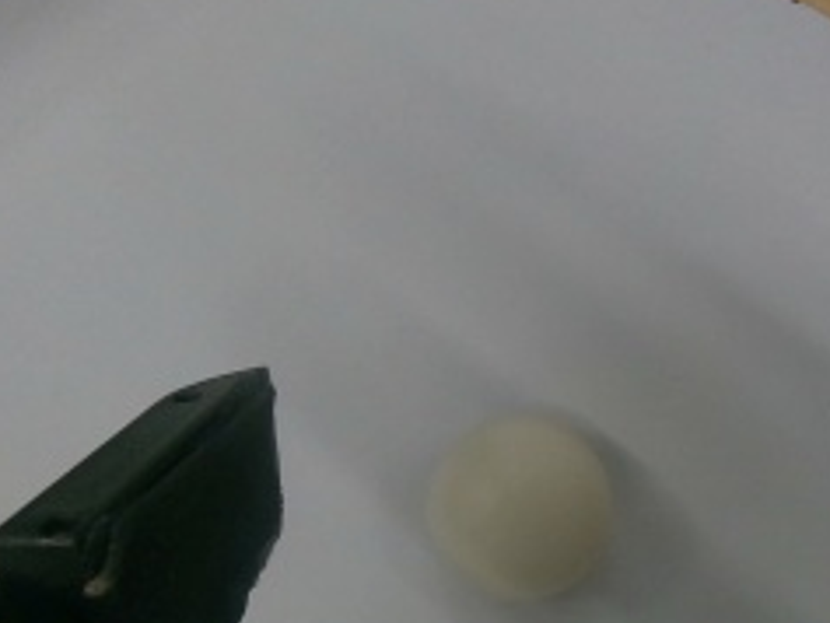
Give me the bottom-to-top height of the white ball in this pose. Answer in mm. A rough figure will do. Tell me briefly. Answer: It's 37 millimeters tall.
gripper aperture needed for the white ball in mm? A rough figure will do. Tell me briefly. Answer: It measures about 37 millimeters.
